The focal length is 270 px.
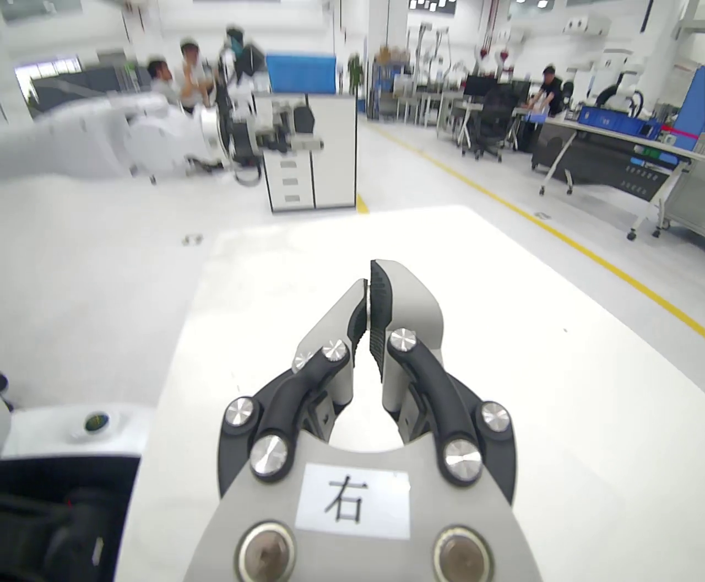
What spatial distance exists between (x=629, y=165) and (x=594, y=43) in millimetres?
4580

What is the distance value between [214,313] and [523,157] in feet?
17.845

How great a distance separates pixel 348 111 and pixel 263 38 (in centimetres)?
481.7

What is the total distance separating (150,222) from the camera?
2251mm

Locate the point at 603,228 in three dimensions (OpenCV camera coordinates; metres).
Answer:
(2.205, -0.435, 2.268)

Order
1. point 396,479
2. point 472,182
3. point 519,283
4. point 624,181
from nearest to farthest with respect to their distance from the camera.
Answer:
point 396,479 → point 519,283 → point 624,181 → point 472,182

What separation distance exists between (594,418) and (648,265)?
2452 mm

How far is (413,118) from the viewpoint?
5.994 m

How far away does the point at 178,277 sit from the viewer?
1.636m

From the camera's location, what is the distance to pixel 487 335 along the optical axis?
13.19 inches

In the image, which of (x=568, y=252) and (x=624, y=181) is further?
(x=624, y=181)

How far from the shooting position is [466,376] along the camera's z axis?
289 mm

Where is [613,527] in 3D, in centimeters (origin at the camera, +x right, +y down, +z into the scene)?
(19.8, 19.6, 17.4)

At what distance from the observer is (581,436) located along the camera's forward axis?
23.3cm

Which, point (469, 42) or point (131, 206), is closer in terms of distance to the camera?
point (131, 206)

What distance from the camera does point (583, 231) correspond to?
7.256 feet

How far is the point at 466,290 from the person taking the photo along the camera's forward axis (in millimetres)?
407

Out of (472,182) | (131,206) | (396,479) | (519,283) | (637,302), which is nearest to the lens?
(396,479)

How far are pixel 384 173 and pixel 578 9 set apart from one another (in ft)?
17.792

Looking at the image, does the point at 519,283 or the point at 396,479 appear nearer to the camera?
the point at 396,479

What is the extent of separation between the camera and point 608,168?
2.390 m

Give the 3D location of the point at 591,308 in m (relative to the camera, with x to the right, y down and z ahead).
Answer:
(0.336, 0.046, 0.367)

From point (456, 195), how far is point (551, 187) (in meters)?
1.329
